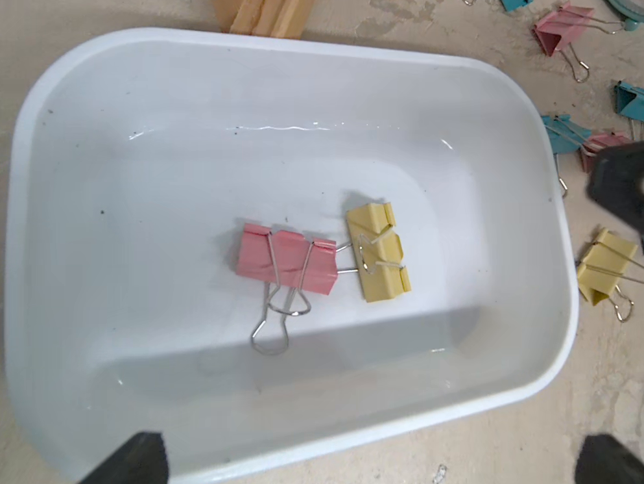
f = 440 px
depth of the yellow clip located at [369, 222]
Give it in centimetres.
around 24.3 cm
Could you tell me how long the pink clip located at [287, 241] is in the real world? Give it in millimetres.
around 50 mm
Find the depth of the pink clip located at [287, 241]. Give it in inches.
around 9.0 in
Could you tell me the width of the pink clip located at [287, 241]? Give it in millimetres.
around 27 mm
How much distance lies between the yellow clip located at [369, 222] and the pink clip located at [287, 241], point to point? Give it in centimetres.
around 4.6 cm
